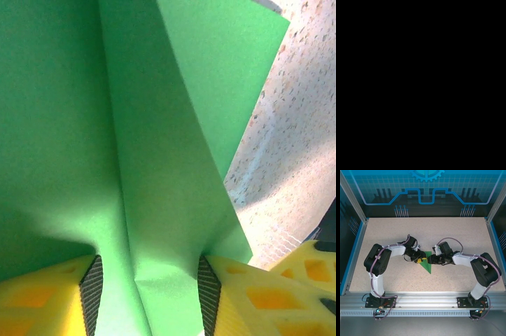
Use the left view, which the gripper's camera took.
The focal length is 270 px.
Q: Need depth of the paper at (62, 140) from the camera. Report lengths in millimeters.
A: ~61mm
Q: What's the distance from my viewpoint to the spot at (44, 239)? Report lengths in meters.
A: ~0.070m
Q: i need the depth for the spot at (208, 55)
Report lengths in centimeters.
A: ~8.3cm
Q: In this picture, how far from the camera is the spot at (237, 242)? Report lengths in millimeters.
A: ~102mm
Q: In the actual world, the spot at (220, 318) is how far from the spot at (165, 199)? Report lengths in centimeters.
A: ~3.6cm
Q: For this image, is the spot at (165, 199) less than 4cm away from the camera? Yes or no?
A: no
